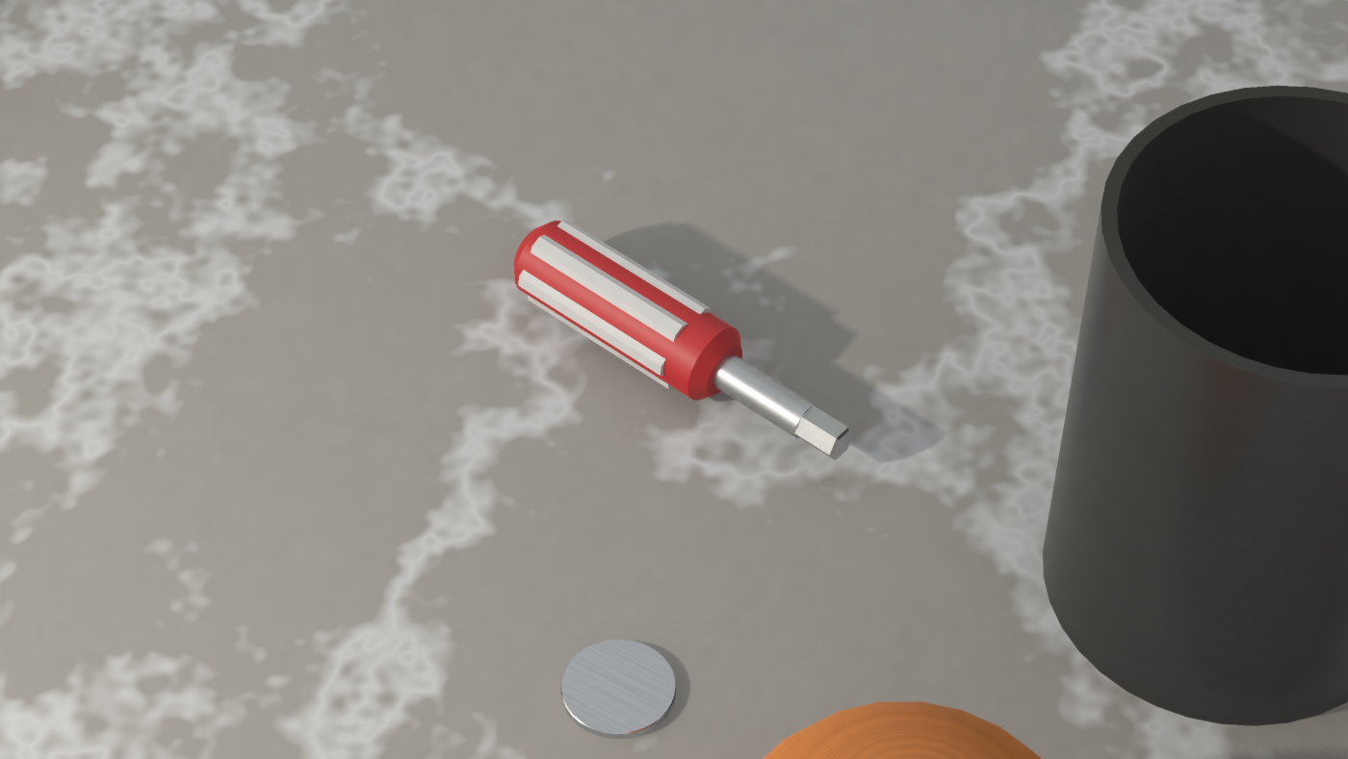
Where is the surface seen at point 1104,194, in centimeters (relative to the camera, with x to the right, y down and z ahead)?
(8.1, -3.5, 54.8)

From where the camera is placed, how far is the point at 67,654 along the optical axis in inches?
23.80

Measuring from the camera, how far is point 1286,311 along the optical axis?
0.61m

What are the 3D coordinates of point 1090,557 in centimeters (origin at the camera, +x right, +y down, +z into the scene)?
(8.3, 3.6, 58.6)

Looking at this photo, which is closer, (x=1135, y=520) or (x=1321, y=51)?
(x=1135, y=520)

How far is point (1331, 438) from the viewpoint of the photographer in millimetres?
527

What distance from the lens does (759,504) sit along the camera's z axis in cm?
63.2

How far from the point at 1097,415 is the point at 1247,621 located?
0.05 metres

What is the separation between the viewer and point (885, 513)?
2.070 feet

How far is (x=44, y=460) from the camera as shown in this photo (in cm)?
63.9

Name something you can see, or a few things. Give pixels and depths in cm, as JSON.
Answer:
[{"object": "coin", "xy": [618, 689], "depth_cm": 59.8}]

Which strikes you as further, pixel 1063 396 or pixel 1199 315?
pixel 1063 396

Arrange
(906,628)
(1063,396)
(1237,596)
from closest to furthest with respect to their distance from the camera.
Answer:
(1237,596)
(906,628)
(1063,396)

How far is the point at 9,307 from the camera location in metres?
0.67

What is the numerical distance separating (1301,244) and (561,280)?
164 mm

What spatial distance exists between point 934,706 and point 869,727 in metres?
0.02

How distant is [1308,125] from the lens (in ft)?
1.87

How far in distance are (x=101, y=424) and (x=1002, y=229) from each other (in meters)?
0.21
